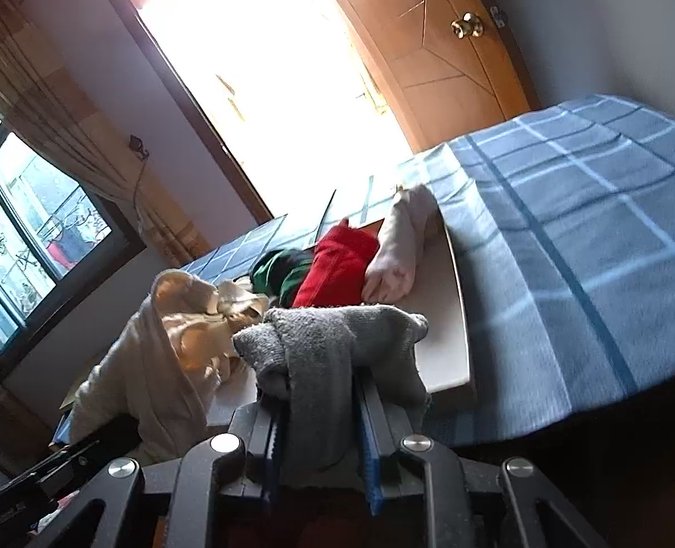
What's the depth of the spot at (148,81) in this frame (cm)?
113.4
For this image, determine the depth of the spot at (29,218). [cm]
136.0
Estimate the camera's range to the spot at (479,394). [cm]
19.6
Is the spot at (39,293) in front of the spot at (556,359), as seen from the camera?
no
Okay, the spot at (176,138) versus the spot at (374,430): which one's closer to the camera?
spot at (374,430)
